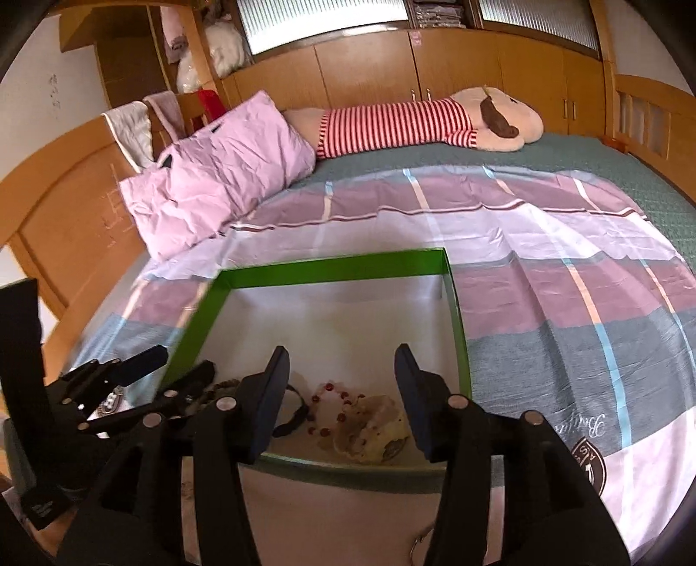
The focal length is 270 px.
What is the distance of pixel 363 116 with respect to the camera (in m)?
0.78

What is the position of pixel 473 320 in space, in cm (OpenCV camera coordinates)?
(14.3, 4.0, 26.9)

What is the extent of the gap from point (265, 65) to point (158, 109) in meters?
0.52

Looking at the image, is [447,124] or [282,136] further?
[447,124]

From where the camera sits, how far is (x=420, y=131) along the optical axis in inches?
29.79

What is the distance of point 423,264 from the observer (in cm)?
27.2

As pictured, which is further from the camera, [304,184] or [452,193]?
[304,184]

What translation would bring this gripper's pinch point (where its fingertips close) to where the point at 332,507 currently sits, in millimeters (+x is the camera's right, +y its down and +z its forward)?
(-10, 146, 33)

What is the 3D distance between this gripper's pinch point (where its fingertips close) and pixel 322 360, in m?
0.16

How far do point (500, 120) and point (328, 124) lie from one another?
22.57 inches

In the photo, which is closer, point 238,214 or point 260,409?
point 260,409

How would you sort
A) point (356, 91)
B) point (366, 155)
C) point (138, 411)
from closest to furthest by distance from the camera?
point (138, 411) < point (366, 155) < point (356, 91)

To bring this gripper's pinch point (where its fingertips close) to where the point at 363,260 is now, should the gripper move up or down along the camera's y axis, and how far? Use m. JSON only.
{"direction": "up", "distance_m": 0.062}

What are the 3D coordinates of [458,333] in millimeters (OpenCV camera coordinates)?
(89, 38, 192)

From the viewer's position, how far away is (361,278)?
29.8 centimetres

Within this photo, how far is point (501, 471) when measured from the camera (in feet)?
0.49

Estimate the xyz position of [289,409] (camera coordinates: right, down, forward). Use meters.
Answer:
(-0.053, 0.124, 0.241)

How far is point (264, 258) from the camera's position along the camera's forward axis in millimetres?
456

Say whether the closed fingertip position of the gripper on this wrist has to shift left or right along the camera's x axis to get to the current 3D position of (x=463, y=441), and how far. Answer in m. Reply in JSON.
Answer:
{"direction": "right", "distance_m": 0.031}

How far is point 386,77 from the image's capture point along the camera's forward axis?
82.9 cm

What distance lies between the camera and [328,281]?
0.31 metres

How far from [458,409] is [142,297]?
2.043 ft

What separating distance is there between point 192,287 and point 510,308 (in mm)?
511

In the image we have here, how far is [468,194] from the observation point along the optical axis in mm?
470

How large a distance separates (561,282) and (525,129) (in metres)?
0.69

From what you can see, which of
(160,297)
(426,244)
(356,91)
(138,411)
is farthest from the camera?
(356,91)

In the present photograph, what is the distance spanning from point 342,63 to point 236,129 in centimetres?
57.4
